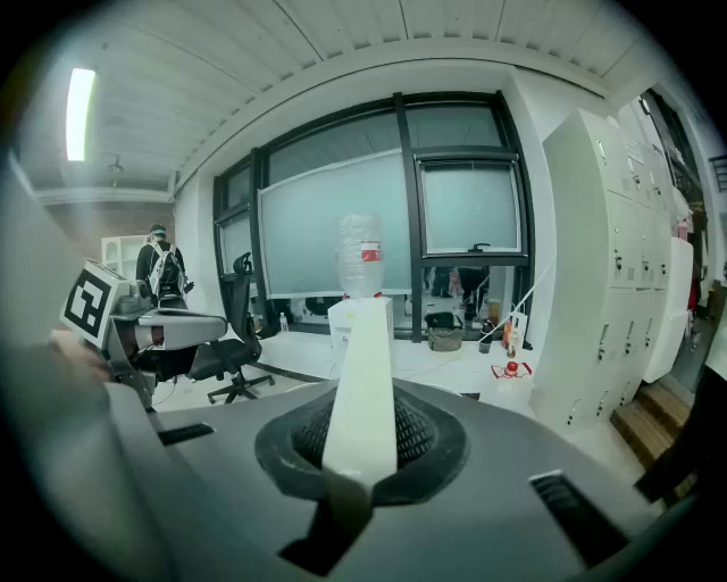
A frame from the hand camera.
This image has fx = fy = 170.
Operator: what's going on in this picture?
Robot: it's a fisheye view of a white room with a big dark-framed window, a water bottle on a dispenser, an office chair, lockers on the right and a person wearing a backpack on the left.
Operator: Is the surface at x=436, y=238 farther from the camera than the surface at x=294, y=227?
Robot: no
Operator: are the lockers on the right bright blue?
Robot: no, they're a pale off-white colour.
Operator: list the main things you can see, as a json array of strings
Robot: ["water bottle", "water dispenser", "window", "office chair", "lockers", "person with a backpack", "black and white square marker", "ceiling light", "steps", "bag"]
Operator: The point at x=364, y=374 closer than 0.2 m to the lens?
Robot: yes
